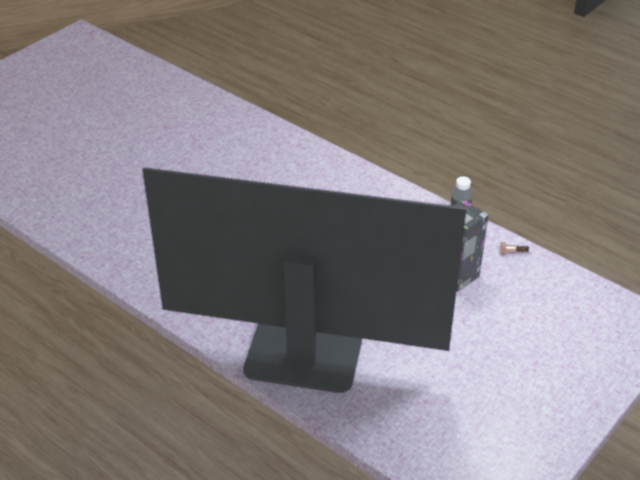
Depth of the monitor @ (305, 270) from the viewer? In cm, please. 190cm.
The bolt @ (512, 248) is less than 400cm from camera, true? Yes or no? Yes.
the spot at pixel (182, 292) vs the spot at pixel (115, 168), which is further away The spot at pixel (115, 168).
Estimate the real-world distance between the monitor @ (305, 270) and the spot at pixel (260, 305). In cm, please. 17cm.
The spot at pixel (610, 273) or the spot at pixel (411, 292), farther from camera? The spot at pixel (610, 273).
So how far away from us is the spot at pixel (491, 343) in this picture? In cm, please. 213cm.
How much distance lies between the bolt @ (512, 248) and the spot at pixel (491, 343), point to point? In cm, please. 28cm.
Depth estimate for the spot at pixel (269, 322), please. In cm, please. 205cm.
